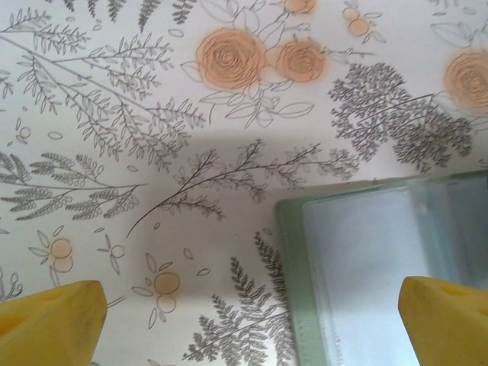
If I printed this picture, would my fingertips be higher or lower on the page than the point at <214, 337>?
Higher.
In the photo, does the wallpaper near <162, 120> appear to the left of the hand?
Yes.
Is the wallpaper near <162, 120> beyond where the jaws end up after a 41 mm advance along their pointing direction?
Yes.
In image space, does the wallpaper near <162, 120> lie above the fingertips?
Yes.
